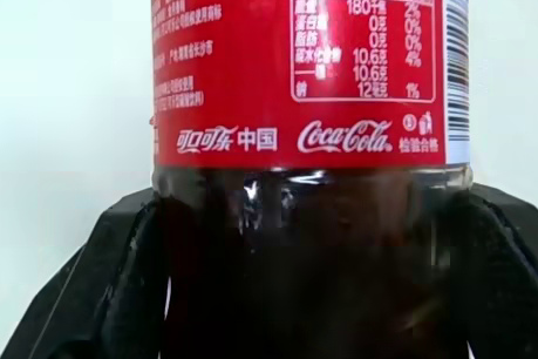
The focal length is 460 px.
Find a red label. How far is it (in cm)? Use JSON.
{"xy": [300, 53], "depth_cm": 6.8}
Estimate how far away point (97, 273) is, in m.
0.07
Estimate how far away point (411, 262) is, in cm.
7.1
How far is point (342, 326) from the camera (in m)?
0.07
